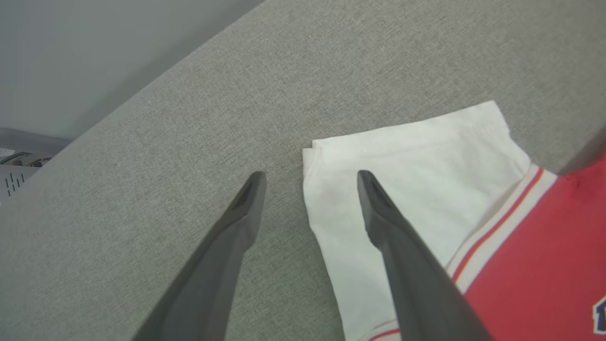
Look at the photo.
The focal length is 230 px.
Input: depth of the white sleeve @ (426,161)
Roughly is fine.
Output: 145 millimeters.
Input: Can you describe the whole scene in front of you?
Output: A red and white piece of clothing lies on a speckled grey-brown surface, with its white part stretching out towards the middle of the view. Your two dark gripper fingers reach in from the bottom, and a plain grey area fills the upper left corner.
Input: Okay, the surface at (311,94) versus the surface at (431,242): which one's closer to the camera?
Output: The surface at (431,242).
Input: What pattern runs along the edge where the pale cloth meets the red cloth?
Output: Red and white stripes
Input: Depth to the surface at (214,179), please. Roughly is fine.
Output: 155 millimeters.
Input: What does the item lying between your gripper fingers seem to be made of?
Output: Fabric
